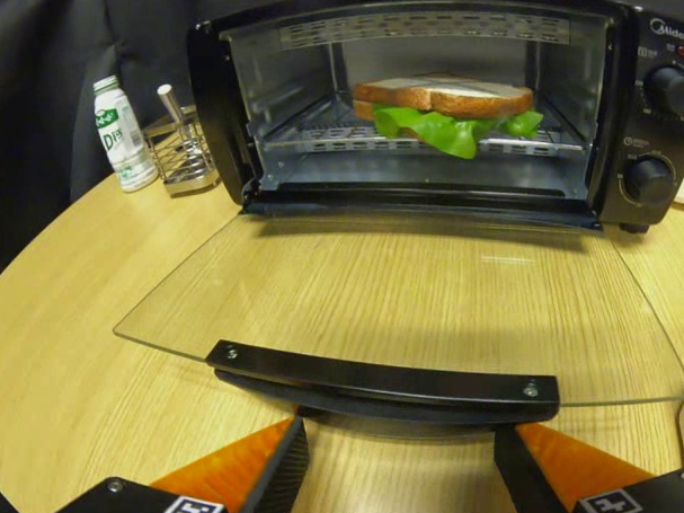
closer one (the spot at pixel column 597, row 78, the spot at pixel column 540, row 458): The spot at pixel column 540, row 458
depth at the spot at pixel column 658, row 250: 19.8cm
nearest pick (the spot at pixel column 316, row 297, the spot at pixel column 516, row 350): The spot at pixel column 516, row 350
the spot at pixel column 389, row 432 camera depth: 15.1cm
